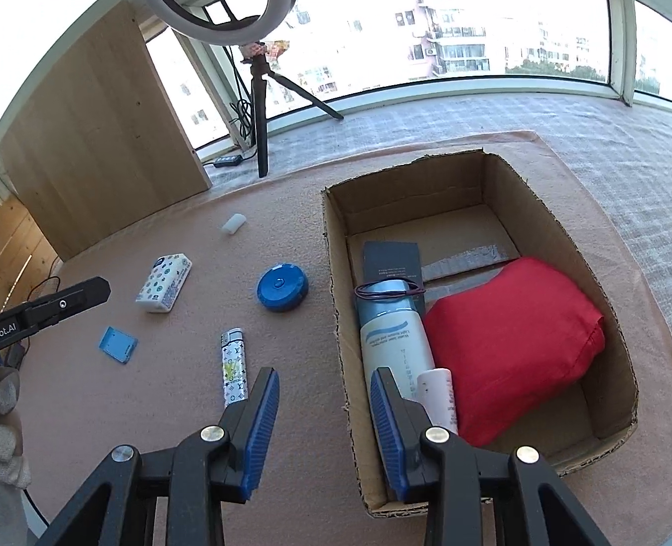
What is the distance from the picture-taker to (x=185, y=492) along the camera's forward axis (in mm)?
49

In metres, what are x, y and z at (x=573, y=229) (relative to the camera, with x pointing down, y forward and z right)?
(-0.050, 0.245, 0.244)

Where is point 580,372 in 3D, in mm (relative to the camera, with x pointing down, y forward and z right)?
(52, 125, 139)

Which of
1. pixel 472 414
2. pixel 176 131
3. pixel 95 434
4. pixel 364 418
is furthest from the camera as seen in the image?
pixel 176 131

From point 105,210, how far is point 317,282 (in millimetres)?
546

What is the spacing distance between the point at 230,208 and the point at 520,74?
639mm

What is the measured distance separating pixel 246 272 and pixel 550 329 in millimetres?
293

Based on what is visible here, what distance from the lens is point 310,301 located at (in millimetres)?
283

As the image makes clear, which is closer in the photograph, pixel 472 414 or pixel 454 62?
pixel 472 414

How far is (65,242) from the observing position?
56.3 centimetres

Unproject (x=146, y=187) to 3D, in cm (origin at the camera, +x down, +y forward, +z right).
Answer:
(-17.0, 49.0, -35.7)

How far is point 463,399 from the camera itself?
14.6 centimetres

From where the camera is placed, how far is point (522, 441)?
0.155 m

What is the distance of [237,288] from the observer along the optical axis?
320 mm

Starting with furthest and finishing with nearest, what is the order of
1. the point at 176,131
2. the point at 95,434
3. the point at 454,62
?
1. the point at 454,62
2. the point at 176,131
3. the point at 95,434

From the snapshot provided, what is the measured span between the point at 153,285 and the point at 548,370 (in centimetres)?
39.3

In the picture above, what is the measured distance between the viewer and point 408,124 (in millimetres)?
453

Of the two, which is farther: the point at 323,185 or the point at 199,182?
the point at 199,182

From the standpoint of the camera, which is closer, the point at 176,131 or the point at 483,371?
the point at 483,371

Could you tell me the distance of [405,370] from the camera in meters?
0.181

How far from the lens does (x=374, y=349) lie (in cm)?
19.9

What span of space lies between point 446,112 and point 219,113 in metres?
0.410

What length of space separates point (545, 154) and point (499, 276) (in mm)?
268
